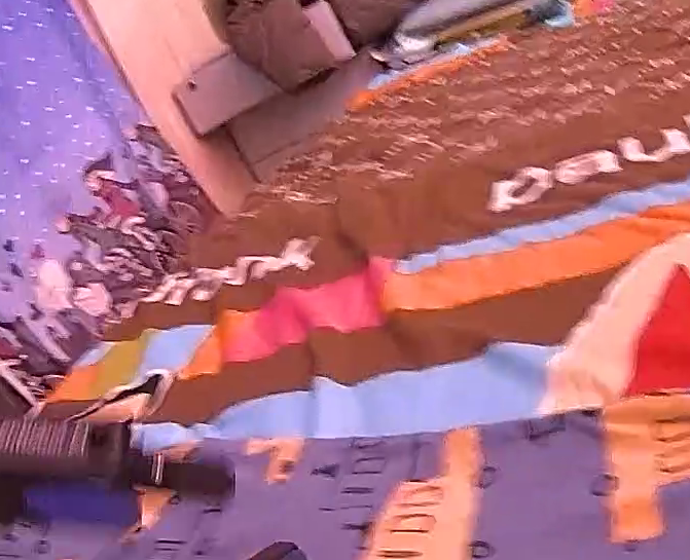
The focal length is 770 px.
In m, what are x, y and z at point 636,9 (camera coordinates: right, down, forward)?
(0.395, -0.400, 1.004)

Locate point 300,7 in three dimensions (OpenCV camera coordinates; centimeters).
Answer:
(-10.6, -52.5, 143.4)

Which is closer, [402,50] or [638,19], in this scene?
[638,19]

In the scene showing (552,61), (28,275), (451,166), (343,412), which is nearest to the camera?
(343,412)

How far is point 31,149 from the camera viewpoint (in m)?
1.201

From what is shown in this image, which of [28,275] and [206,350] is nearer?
[206,350]

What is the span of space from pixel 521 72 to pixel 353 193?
330mm

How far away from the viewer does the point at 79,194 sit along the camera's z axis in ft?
4.088

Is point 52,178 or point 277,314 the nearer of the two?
point 277,314

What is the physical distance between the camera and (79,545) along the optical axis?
39.5 cm

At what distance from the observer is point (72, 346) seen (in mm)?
1160

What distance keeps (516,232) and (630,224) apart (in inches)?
3.44

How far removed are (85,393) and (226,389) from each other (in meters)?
0.199

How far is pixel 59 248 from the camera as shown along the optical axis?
1.192m

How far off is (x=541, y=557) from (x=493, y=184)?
1.307 ft

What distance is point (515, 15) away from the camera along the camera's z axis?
1.348 m

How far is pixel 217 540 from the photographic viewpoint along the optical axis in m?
0.333

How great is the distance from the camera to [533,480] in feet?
0.880

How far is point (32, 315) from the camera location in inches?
44.20

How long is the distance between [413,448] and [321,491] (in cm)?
4.5

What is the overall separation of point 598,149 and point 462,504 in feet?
1.170

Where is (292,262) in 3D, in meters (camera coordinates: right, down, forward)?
(-0.046, -0.016, 0.674)

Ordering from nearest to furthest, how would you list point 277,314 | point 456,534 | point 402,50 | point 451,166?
1. point 456,534
2. point 277,314
3. point 451,166
4. point 402,50
